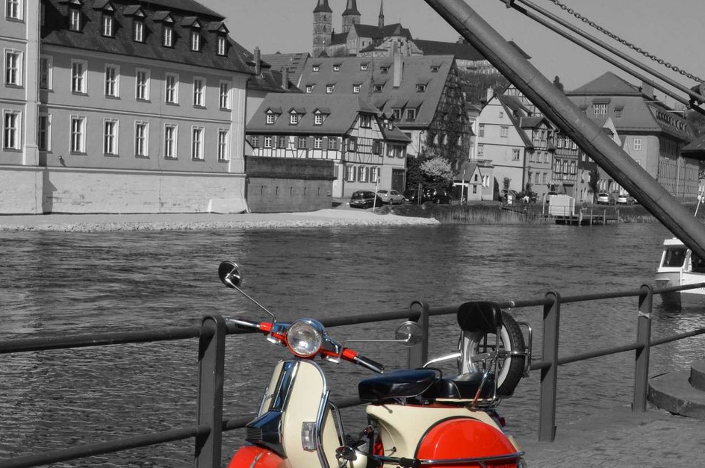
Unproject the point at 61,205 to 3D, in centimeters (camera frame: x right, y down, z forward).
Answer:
(-1586, -155, 7334)

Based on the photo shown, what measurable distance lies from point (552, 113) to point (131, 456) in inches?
204

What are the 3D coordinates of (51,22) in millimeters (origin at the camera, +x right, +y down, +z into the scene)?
(-16641, -11708, 74488)

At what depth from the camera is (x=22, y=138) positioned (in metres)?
70.2

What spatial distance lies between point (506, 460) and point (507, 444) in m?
0.08

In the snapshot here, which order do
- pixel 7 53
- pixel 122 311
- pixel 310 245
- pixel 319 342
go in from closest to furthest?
1. pixel 319 342
2. pixel 122 311
3. pixel 310 245
4. pixel 7 53

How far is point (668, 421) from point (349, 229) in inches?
2609

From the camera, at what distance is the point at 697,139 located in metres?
12.3

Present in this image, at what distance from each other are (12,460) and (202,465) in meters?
1.35

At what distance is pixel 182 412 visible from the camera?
48.3 feet

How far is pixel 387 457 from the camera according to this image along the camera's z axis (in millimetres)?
6248

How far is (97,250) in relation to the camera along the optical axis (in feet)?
161

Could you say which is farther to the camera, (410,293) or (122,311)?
(410,293)

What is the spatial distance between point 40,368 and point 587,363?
322 inches

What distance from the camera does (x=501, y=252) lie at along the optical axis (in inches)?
2339

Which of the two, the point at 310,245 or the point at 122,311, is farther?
the point at 310,245

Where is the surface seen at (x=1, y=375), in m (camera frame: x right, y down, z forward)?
(-4.48, 1.80, 17.18)

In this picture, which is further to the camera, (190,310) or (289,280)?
(289,280)

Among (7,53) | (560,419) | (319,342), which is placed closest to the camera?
(319,342)

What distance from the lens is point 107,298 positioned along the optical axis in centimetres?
3046

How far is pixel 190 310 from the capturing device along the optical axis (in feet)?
94.1

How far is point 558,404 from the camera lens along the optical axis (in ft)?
53.2

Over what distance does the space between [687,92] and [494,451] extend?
7.03m
